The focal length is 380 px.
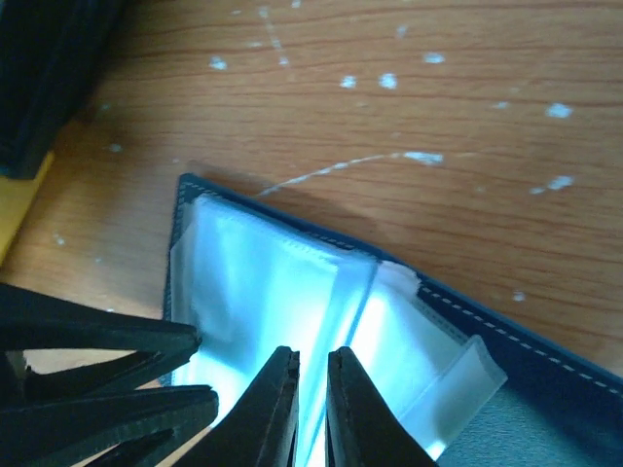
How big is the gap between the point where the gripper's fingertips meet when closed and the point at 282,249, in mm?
39

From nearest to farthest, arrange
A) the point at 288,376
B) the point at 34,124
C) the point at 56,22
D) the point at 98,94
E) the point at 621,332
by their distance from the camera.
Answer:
1. the point at 288,376
2. the point at 621,332
3. the point at 56,22
4. the point at 34,124
5. the point at 98,94

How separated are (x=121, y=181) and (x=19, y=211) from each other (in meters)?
0.051

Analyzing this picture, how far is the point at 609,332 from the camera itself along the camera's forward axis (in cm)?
9.7

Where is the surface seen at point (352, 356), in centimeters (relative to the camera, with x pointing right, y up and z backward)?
(0.9, -2.7, -8.3)

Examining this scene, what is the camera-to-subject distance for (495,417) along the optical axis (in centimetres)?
10.6

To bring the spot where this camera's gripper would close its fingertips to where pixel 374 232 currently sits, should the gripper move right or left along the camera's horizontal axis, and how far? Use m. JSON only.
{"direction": "right", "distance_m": 0.019}

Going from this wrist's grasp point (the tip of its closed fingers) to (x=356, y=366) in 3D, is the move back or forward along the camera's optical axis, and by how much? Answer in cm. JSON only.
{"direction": "back", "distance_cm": 1.8}

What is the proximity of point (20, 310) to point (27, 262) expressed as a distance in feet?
0.440

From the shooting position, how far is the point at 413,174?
0.113 metres

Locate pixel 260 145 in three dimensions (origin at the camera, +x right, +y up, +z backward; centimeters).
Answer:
(-1.8, 3.1, -13.6)

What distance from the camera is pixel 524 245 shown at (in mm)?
103

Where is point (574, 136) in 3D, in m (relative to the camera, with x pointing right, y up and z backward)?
(0.065, 0.023, -0.093)

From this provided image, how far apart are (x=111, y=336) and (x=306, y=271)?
0.072 meters

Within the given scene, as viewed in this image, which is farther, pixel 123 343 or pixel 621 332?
pixel 123 343

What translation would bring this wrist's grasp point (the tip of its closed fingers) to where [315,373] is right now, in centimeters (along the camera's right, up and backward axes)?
(0.0, -1.5, -3.2)

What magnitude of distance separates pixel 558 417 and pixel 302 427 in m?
0.080

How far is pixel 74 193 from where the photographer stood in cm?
19.1

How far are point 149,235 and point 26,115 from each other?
2.51 inches

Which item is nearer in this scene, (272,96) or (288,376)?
(288,376)

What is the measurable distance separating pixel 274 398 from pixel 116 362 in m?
0.109

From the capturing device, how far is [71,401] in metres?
0.101

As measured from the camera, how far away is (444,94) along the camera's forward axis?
105 mm

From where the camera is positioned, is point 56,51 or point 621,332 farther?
point 56,51

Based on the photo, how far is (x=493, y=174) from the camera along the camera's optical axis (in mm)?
103

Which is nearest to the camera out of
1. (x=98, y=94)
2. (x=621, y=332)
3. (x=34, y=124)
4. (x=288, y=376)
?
(x=288, y=376)

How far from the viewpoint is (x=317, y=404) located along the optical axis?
131mm
